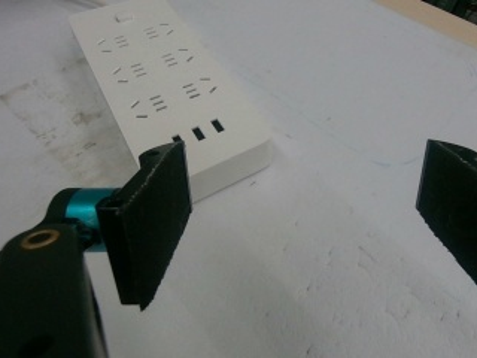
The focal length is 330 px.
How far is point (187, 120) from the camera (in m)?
0.220
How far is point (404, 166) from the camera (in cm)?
24.3
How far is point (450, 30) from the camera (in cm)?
36.3
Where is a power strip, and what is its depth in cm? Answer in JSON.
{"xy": [175, 97], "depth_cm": 23.2}
